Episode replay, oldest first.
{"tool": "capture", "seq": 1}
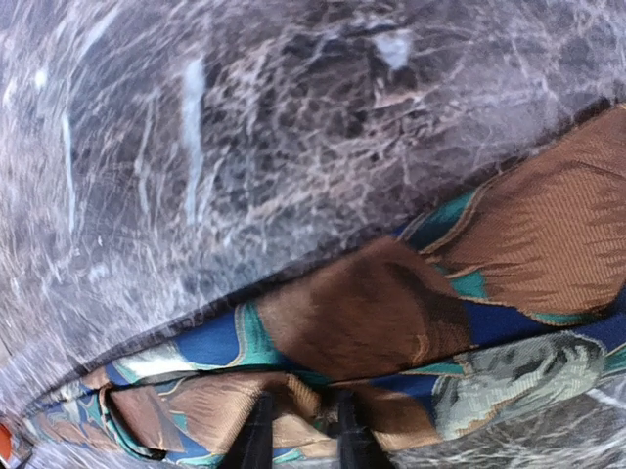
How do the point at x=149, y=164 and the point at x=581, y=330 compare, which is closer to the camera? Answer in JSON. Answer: {"answer": "point at x=581, y=330"}
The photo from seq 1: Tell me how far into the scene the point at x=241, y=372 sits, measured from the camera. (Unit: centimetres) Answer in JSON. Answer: {"answer_cm": 9.5}
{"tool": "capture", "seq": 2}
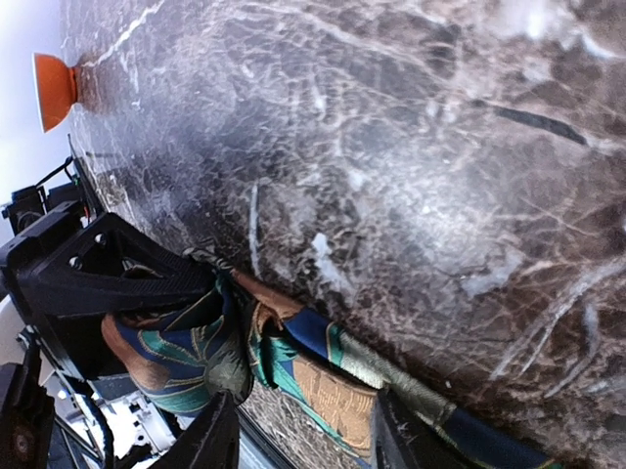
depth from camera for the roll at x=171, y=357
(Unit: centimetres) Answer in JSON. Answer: {"answer_cm": 11.2}
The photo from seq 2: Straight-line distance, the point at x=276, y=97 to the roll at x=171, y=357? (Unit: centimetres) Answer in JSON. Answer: {"answer_cm": 9.6}
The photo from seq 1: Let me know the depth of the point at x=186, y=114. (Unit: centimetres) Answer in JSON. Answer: {"answer_cm": 7.4}
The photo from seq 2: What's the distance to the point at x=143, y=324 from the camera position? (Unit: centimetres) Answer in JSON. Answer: {"answer_cm": 11.7}
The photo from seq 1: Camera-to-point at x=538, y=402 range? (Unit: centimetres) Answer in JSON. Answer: {"answer_cm": 7.3}
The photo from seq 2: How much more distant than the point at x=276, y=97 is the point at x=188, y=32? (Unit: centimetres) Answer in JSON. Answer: {"answer_cm": 2.2}
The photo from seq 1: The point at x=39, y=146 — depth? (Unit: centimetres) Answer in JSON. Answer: {"answer_cm": 9.1}
